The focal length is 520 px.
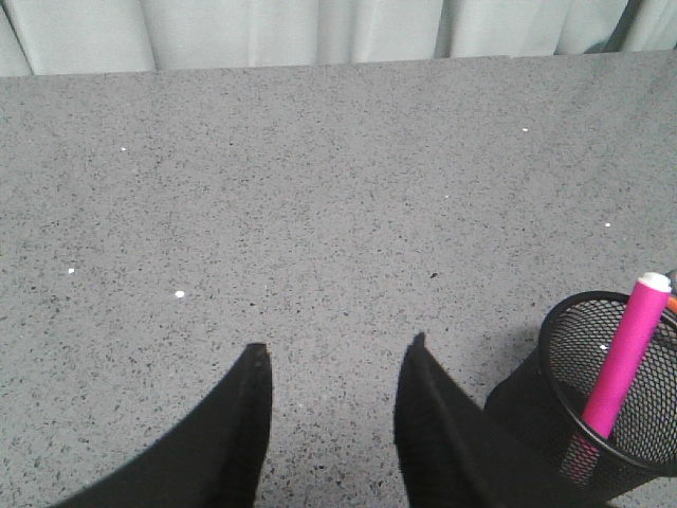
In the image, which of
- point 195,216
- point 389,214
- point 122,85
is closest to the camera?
point 195,216

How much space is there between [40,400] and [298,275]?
0.555 ft

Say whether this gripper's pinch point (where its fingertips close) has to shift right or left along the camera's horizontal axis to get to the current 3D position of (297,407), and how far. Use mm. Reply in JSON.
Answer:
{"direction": "left", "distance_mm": 24}

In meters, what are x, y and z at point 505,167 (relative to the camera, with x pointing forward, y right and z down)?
(0.472, 0.149, -0.059)

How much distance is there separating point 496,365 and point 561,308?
0.319 ft

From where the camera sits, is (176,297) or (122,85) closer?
(176,297)

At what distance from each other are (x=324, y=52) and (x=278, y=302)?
0.302m

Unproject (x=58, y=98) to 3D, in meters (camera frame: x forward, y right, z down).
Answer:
(0.450, -0.240, -0.114)

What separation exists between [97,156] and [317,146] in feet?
0.583

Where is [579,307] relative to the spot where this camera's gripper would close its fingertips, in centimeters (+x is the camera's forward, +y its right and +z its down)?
(15.3, 12.3, 0.5)

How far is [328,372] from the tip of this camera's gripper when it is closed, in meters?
0.217

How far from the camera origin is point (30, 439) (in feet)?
0.920

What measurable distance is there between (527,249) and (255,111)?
26.4 cm

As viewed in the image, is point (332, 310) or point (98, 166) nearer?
point (332, 310)

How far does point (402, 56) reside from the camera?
0.563 metres

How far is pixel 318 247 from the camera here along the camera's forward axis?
38.7cm

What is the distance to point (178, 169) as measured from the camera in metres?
0.418

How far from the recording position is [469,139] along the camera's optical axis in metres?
0.492

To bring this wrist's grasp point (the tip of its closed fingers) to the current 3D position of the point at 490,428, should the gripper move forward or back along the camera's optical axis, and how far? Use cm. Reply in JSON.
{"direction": "back", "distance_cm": 3.4}

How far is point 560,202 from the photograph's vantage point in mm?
452

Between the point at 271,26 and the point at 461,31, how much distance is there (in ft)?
0.694

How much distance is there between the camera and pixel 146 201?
1.290ft

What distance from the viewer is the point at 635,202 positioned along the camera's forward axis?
46.4 cm

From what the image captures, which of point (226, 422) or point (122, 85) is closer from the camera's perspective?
point (226, 422)

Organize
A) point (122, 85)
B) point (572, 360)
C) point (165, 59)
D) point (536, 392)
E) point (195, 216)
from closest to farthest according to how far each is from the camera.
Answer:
point (536, 392)
point (572, 360)
point (195, 216)
point (122, 85)
point (165, 59)

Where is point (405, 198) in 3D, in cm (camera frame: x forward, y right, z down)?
(43.0, 5.5, -2.9)

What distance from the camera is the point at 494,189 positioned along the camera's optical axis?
1.479ft
